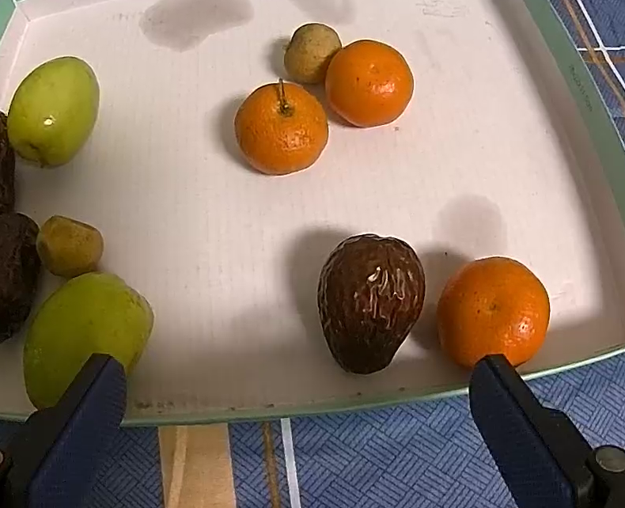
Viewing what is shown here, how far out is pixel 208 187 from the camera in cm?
18.7

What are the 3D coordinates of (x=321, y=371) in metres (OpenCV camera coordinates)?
(0.003, 0.040, 0.163)

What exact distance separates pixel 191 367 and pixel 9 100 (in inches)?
6.69

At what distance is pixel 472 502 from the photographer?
5.71 inches

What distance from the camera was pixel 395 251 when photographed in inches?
5.89

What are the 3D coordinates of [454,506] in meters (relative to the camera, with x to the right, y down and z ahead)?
(0.049, 0.086, 0.145)

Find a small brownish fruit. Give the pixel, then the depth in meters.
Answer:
[70, 245], 0.159 meters

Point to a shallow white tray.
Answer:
[586, 66]

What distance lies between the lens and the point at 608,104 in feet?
0.68

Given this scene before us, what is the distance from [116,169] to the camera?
190mm

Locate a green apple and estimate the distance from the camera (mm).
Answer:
(54, 111), 165 mm

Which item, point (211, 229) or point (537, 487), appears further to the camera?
point (211, 229)

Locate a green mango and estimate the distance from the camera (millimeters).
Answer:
(85,336), 133 millimeters

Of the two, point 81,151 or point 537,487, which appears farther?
point 81,151

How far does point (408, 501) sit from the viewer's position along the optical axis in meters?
0.15

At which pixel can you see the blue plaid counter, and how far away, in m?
(376, 477), 0.150 m

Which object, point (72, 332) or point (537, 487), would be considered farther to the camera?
point (72, 332)

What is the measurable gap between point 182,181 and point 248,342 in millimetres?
70

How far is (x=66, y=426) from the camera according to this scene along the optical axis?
0.252 feet

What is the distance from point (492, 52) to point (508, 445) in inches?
7.65

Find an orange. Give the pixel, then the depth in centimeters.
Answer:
[493, 311], 13.9 centimeters

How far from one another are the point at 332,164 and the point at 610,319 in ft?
0.43

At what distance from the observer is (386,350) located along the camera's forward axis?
148 millimetres
